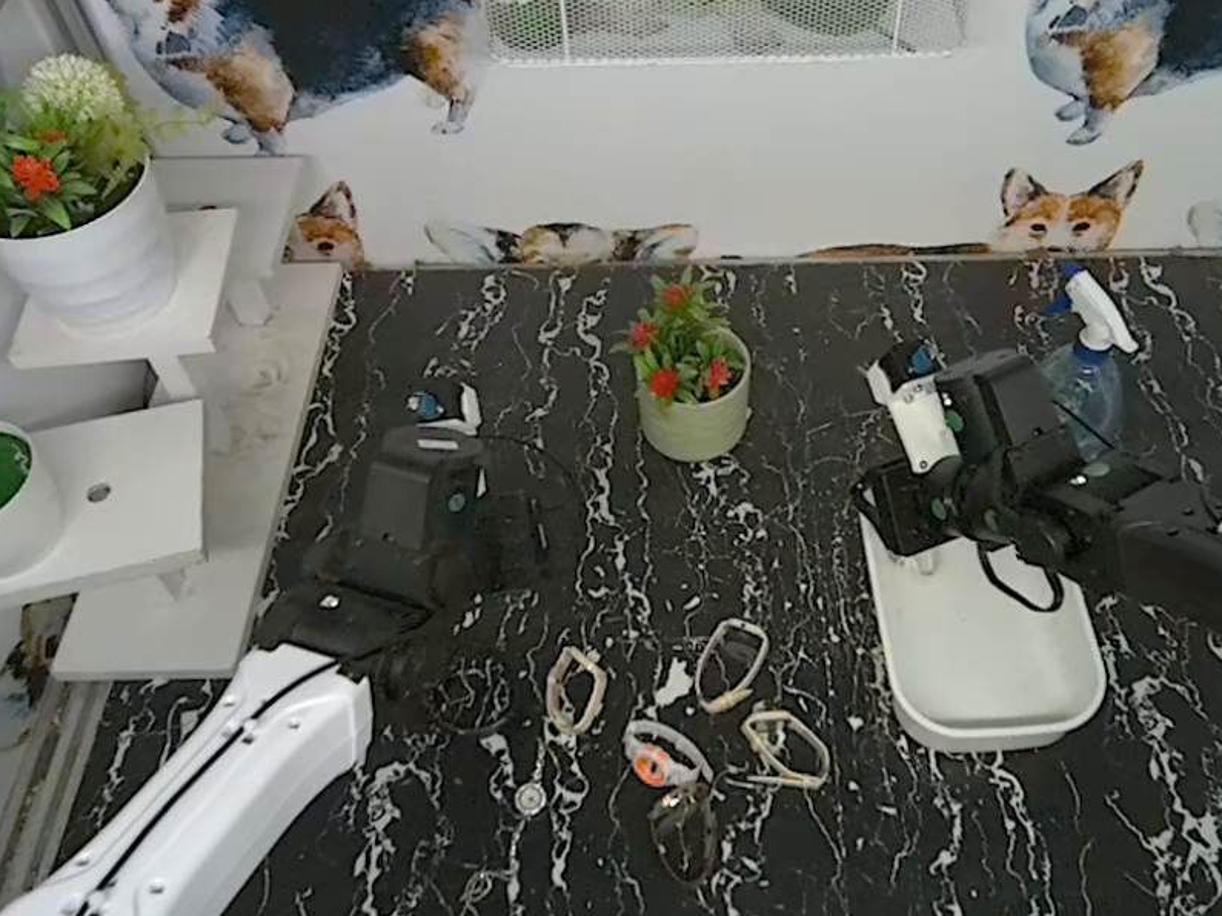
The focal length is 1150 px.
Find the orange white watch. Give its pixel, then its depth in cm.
(660, 758), 86.8 cm
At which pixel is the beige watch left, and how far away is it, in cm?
(557, 710), 91.5 cm
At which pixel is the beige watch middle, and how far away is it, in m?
(729, 663), 0.948 m
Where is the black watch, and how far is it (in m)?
(686, 823), 0.867 m
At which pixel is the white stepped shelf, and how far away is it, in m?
(231, 223), 0.959 m
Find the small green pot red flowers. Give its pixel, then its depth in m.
(692, 366), 1.002 m
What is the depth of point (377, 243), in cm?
126.2
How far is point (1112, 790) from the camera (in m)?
0.88
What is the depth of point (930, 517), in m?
0.82
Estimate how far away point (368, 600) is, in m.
0.62
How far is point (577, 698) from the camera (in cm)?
92.6
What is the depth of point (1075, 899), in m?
0.83
